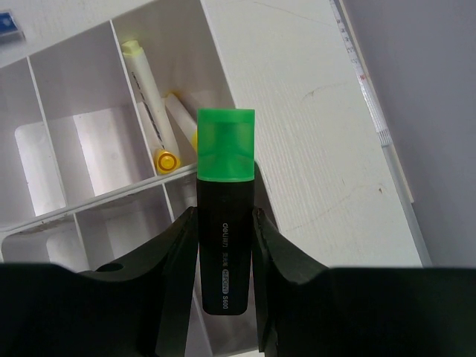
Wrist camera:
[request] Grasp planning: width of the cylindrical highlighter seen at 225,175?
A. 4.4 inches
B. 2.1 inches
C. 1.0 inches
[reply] C
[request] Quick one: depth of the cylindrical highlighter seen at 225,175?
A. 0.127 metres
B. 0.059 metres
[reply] A
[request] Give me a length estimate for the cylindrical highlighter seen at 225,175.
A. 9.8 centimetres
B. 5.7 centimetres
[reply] A
